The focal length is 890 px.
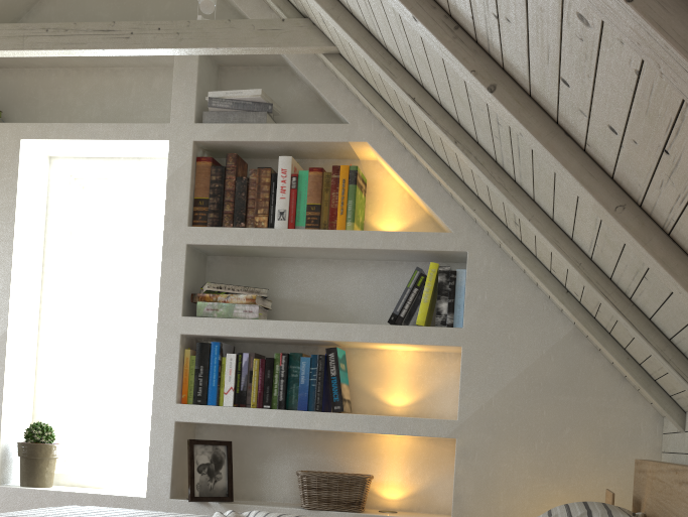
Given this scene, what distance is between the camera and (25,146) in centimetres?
363

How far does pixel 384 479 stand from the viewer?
10.6 feet

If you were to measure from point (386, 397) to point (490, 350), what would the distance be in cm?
47

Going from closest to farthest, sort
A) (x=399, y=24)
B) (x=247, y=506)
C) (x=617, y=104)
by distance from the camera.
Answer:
(x=617, y=104)
(x=399, y=24)
(x=247, y=506)

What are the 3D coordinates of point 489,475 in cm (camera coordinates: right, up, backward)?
(50, -73, -295)

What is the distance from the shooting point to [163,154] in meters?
3.64

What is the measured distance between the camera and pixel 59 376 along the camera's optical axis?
3.68m

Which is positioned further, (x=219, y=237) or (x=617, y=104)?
(x=219, y=237)

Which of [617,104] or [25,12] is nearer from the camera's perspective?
[617,104]

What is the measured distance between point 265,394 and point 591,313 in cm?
127

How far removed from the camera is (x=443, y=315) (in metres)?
3.13

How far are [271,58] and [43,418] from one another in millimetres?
1668

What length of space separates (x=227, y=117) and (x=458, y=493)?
5.30 feet

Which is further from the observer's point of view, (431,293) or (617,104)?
(431,293)

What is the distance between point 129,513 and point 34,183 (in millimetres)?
1622

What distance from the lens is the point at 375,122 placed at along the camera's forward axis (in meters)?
3.30

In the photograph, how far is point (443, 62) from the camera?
1.78m

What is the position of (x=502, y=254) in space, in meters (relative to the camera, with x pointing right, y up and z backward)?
(0.55, 0.01, -3.10)

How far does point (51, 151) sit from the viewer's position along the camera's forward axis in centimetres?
372

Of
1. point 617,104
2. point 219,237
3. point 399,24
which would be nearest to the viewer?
point 617,104

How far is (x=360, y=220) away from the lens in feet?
11.0

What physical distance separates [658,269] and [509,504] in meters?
1.75

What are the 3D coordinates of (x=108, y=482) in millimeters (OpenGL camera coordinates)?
(-935, -877, -3461)
